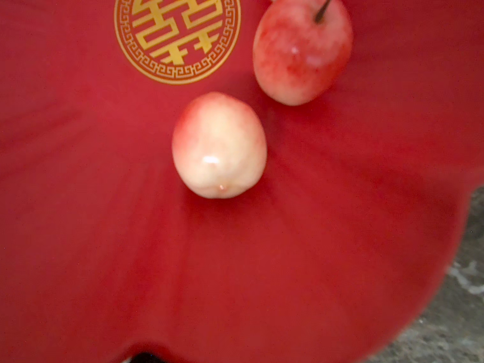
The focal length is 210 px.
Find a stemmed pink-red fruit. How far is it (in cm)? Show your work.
Pixel: (302, 45)
Edge pixels: (253, 52), (350, 52)
Size in pixels = 350 − 253 = 97 px
True size ≈ 3.4 cm
Distance = focal length × true size / size in pixels = 210 × 3.4 / 97 = 7.4 cm
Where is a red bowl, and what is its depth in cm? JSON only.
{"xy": [84, 266], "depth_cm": 7.2}
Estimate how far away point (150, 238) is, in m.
0.079
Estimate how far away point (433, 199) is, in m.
0.056
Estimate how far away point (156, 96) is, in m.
0.101
